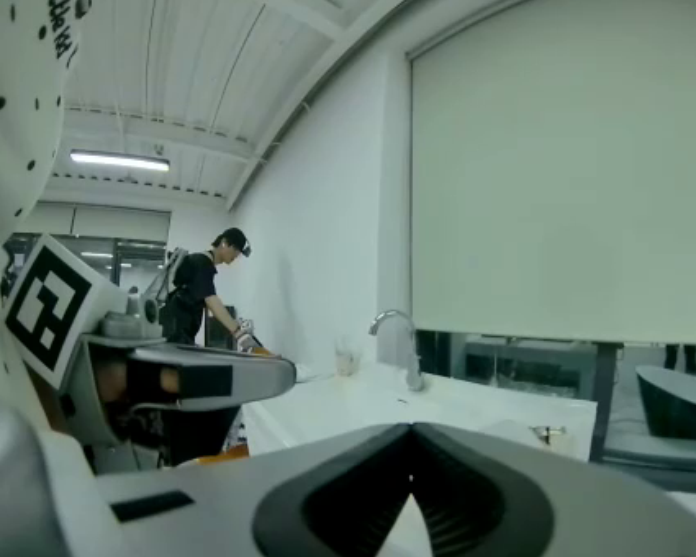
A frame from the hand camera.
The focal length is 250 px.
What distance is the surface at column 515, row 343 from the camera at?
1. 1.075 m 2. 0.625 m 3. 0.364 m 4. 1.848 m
1

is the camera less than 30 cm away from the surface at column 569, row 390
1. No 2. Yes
1

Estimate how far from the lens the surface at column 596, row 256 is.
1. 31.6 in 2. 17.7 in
2

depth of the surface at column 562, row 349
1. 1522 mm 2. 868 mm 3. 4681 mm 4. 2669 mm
2

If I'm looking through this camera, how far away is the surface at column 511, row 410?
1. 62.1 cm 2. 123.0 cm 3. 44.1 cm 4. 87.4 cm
3

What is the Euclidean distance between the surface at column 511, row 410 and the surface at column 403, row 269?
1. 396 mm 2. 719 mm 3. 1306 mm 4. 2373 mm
2

